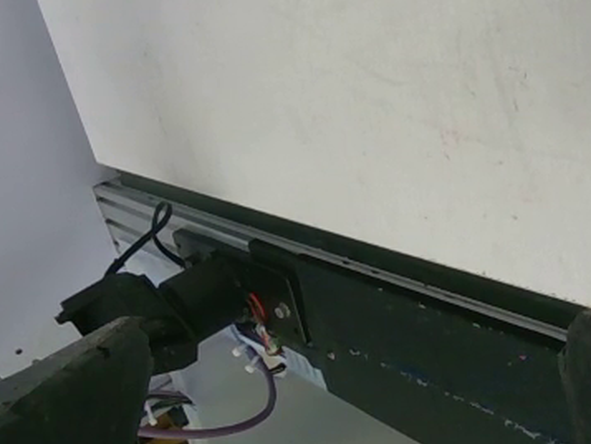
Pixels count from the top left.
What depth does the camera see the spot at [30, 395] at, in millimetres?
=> I'd say 102 millimetres.
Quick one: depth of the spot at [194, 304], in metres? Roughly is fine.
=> It's 0.62 metres away.
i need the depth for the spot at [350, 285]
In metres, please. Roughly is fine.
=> 0.51 metres from the camera.
